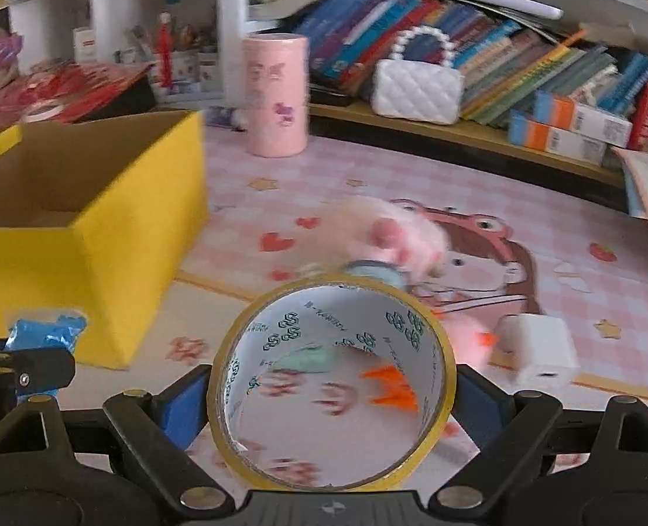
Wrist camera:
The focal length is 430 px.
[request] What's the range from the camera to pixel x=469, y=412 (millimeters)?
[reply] 113 millimeters
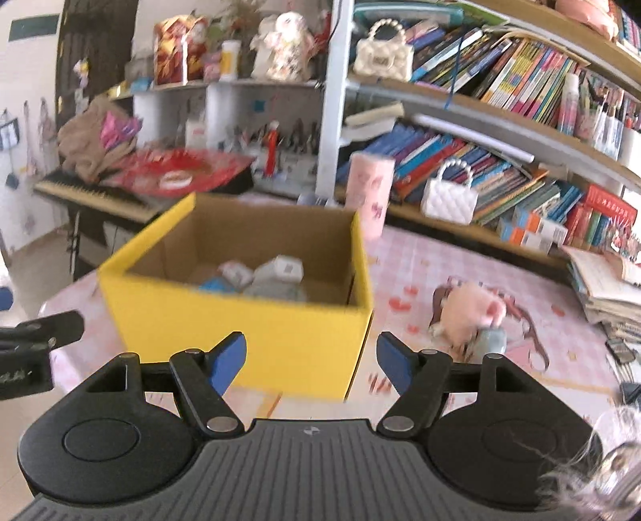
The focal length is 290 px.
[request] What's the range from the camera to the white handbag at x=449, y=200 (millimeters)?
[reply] 602 millimeters
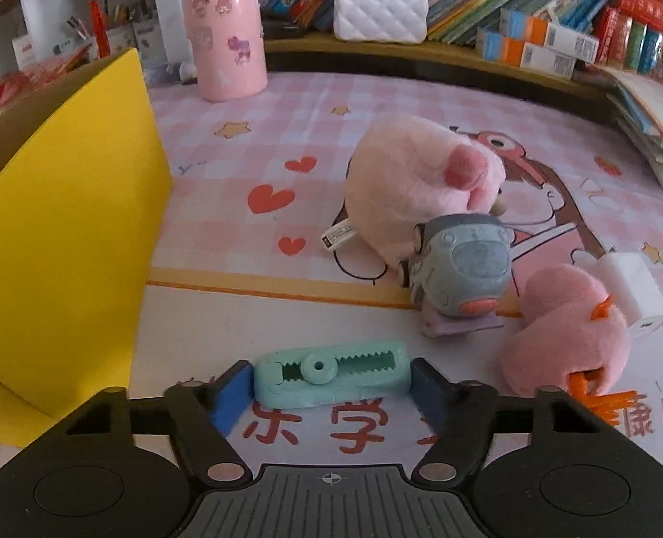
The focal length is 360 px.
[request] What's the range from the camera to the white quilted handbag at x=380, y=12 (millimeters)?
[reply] 379 millimeters
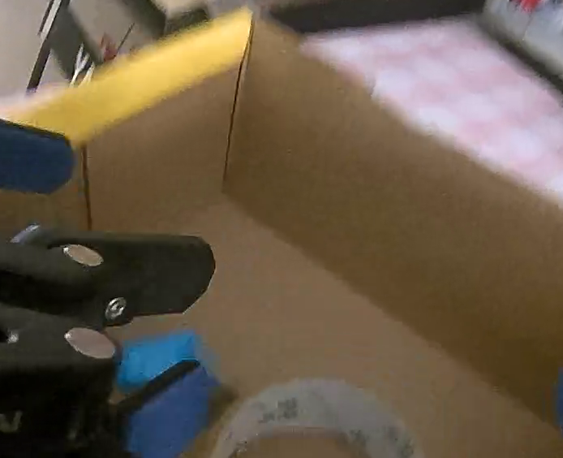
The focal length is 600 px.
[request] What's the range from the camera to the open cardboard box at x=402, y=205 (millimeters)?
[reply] 265 millimeters
